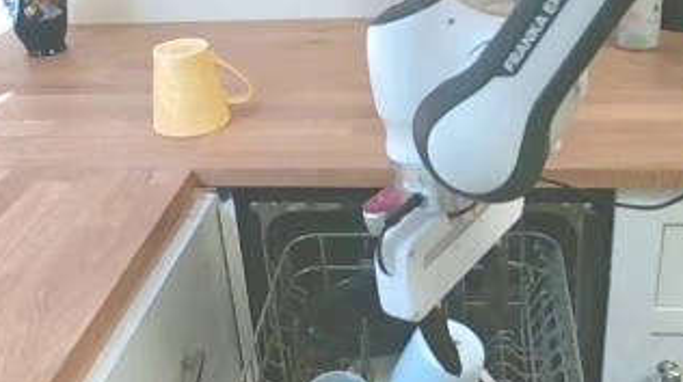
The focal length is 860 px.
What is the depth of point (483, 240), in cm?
80.7
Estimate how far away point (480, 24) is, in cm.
69.4
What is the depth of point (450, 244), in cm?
76.6
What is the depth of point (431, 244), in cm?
74.7
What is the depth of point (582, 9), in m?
0.549
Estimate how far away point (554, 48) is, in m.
0.563
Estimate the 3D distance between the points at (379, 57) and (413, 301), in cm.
20.8
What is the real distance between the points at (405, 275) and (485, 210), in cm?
12.9
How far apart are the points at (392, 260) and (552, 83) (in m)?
0.231
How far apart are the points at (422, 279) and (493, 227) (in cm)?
11.8
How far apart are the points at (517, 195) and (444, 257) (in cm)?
15.8
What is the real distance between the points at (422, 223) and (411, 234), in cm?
1.8
